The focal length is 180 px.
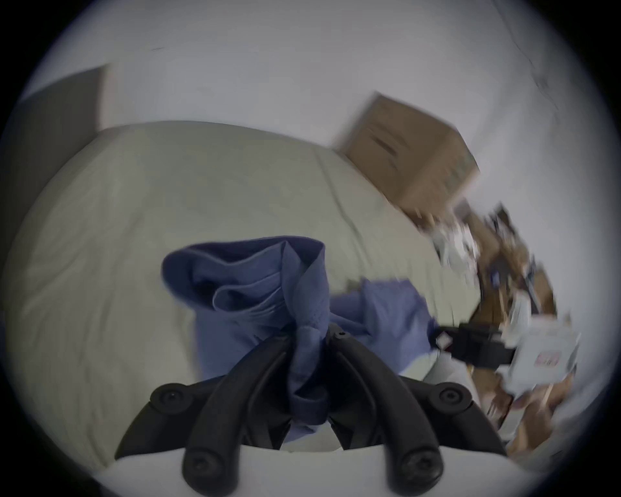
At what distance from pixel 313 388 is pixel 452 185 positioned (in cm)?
124.2

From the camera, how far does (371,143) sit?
2.871ft

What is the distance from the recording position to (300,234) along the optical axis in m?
0.420

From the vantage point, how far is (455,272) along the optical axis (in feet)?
2.161

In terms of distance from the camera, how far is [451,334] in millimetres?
170

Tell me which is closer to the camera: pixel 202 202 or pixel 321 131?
pixel 202 202

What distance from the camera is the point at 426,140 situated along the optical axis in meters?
0.607

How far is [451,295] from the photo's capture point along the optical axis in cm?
51.9

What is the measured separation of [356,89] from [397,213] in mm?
798

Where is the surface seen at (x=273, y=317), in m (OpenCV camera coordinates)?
(-0.027, 0.049, 0.125)

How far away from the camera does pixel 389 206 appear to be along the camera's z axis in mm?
804

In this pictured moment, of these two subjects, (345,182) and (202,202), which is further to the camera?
(345,182)

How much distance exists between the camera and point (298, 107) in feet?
2.675

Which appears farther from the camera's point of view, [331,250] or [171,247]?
[331,250]

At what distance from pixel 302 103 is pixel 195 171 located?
2.444 feet

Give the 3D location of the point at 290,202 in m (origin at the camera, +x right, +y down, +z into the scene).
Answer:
(-0.055, -0.128, 0.491)

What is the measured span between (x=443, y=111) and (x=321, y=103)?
3.941ft

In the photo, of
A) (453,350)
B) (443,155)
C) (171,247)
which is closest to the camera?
(453,350)

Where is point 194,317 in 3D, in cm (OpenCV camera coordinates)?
(-16.4, 9.6, 21.6)

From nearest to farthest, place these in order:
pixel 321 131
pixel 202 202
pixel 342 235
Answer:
pixel 202 202
pixel 342 235
pixel 321 131

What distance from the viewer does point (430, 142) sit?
59.5 centimetres

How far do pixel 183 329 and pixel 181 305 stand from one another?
0.037 m

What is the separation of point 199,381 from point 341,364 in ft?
0.703
